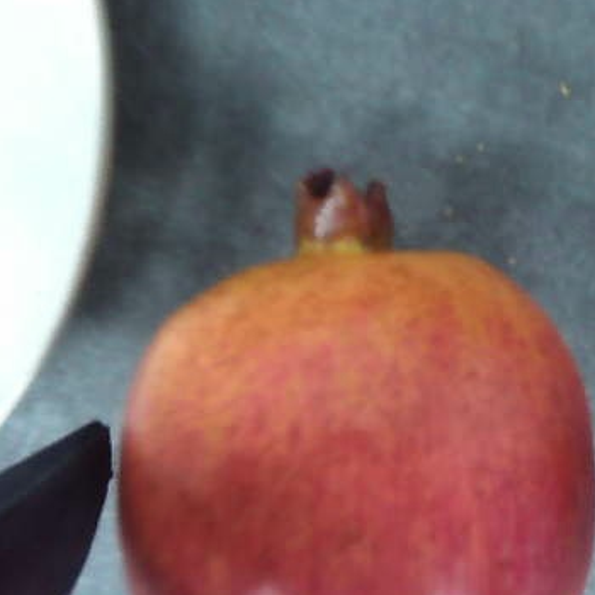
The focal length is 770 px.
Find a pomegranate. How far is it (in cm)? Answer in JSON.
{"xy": [357, 485], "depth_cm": 9.1}
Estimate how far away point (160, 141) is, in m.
0.162
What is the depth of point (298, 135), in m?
0.159
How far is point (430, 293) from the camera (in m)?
0.107
